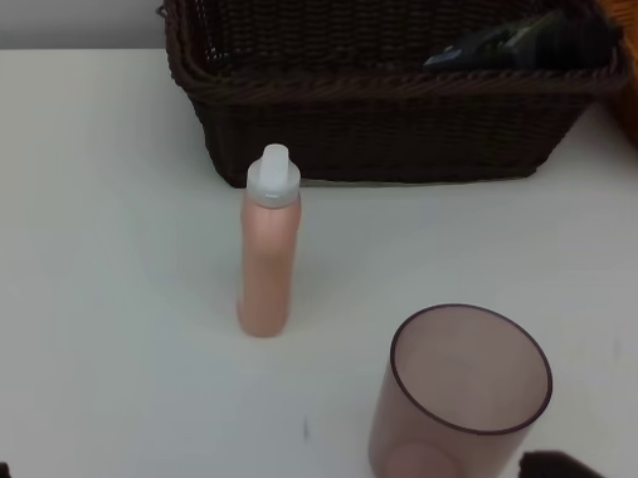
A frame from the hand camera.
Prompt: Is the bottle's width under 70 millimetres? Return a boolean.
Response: True

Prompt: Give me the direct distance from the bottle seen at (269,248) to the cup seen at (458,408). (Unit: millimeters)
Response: 130 millimetres.

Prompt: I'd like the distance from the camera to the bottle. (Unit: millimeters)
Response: 413 millimetres.

